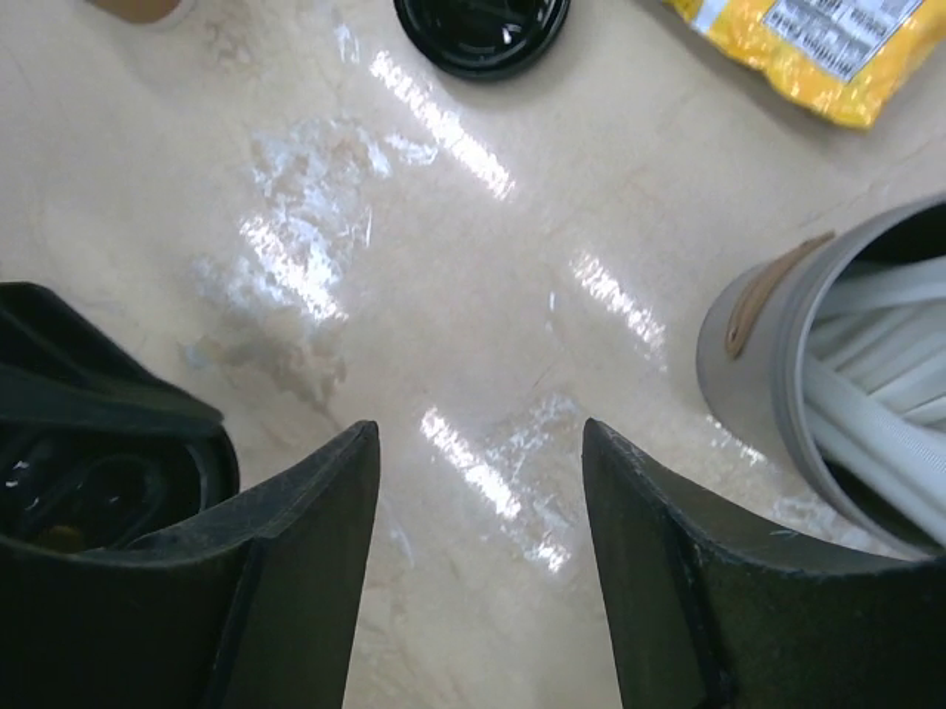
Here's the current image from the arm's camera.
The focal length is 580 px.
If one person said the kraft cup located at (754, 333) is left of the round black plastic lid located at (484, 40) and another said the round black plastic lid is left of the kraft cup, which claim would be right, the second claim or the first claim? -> The second claim
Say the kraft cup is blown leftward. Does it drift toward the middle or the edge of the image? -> The middle
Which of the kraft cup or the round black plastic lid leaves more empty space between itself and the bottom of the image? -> The round black plastic lid
